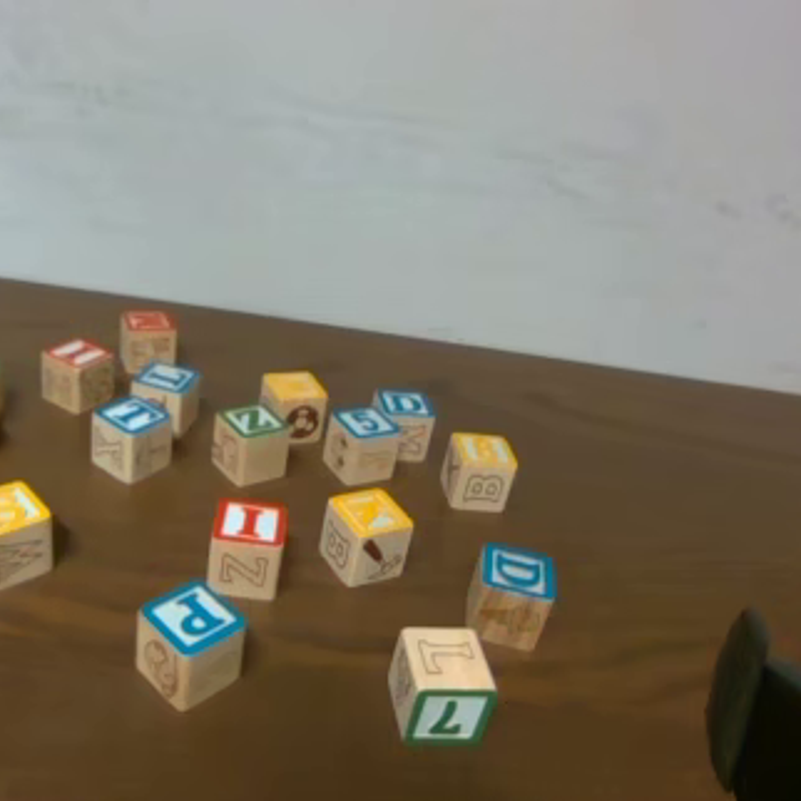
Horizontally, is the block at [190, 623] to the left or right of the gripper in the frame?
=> left
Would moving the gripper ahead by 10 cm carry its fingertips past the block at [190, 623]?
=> no
